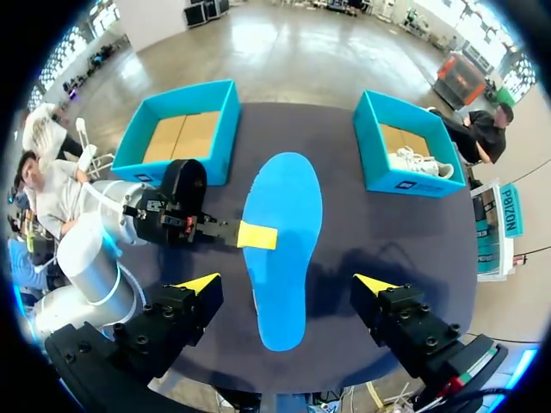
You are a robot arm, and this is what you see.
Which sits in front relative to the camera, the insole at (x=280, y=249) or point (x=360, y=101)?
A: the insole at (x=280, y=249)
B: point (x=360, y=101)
A

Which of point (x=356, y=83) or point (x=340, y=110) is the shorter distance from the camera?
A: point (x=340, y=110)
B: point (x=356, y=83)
A

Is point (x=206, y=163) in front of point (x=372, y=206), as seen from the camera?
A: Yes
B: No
A

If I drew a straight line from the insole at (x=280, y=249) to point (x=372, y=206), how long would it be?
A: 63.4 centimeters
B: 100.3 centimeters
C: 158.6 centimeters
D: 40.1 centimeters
D

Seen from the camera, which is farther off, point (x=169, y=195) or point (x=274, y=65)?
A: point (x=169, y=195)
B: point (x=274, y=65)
B

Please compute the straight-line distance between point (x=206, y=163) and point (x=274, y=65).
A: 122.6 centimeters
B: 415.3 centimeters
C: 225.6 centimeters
C

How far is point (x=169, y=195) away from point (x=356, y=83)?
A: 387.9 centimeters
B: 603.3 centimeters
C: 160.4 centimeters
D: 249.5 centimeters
D

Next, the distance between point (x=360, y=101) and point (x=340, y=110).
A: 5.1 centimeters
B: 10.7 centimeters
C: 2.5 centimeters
B

